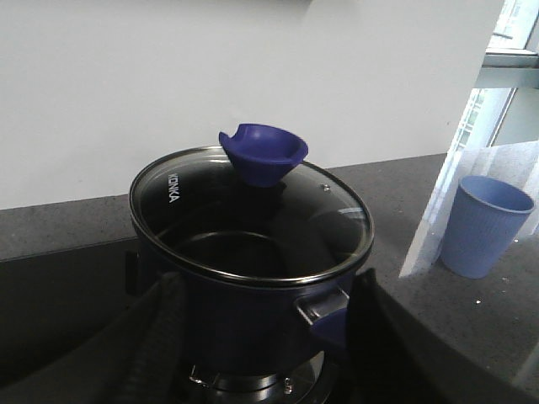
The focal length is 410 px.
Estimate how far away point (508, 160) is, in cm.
83.0
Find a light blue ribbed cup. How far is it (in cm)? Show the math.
Position in the image: (491, 209)
Edge pixels: (467, 277), (501, 181)
Span in pixels = √((501 - 467)² + (277 - 181)²) = 102 px
Real span ≈ 12.2 cm
Depth = focal length · real span / span in pixels = 410 · 12.2 / 102 = 49.0 cm
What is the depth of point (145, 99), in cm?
49.3
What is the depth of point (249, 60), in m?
0.54
